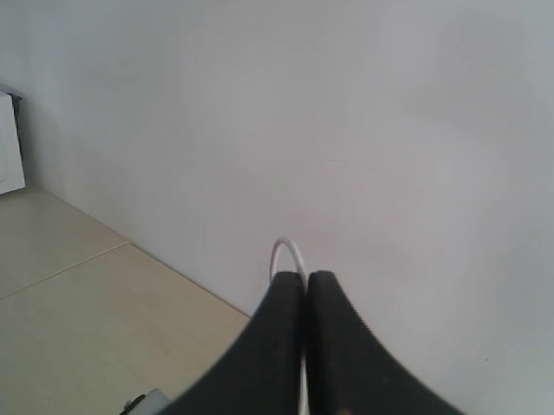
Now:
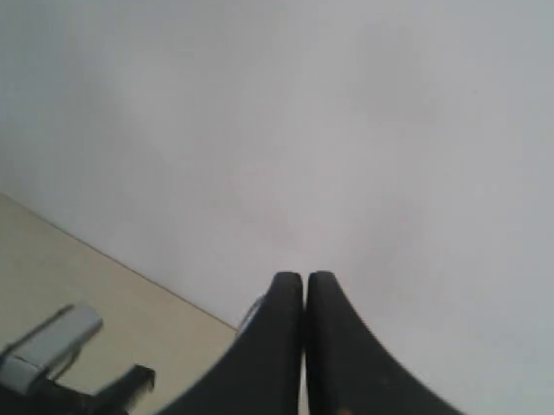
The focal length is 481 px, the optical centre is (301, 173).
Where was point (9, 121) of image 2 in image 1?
[99, 154]
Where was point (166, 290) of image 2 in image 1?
hidden
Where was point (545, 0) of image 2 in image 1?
out of view
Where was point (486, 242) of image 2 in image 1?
out of view
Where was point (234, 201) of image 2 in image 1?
[324, 230]
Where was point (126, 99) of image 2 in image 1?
[206, 125]
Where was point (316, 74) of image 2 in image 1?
[414, 81]
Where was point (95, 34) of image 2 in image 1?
[172, 60]
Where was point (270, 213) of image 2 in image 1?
[367, 244]
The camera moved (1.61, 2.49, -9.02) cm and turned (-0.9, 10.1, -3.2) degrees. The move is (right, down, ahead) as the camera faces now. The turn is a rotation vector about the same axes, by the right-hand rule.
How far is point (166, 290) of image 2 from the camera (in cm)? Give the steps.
Same point in image 1: hidden, so can't triangulate
Depth ≈ 95.2 cm
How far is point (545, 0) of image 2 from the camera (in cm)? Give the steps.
Same point in image 1: out of view, so can't triangulate
Depth ≈ 49.5 cm
